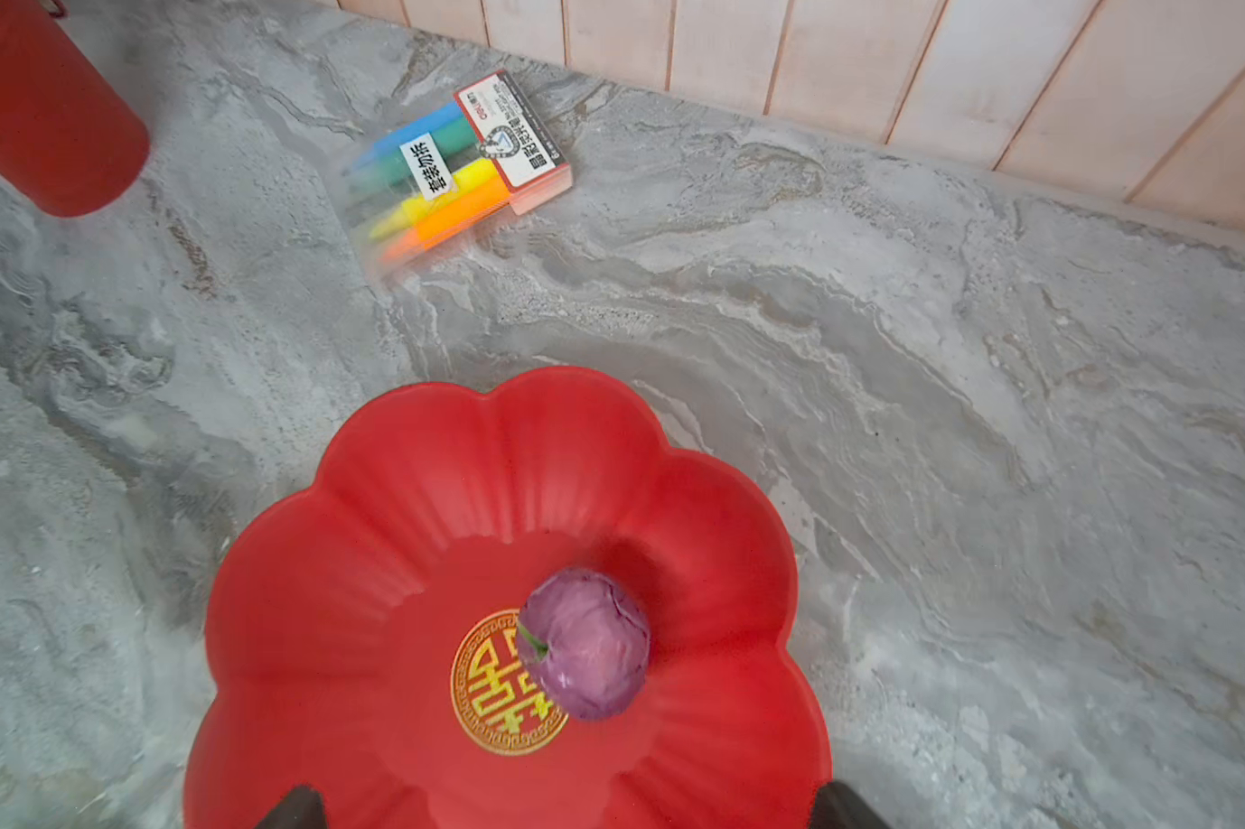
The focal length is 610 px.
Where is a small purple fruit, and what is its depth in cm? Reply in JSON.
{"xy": [584, 642], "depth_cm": 23.7}
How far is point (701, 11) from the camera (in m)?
0.367
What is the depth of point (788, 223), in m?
0.355
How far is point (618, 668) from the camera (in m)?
0.237
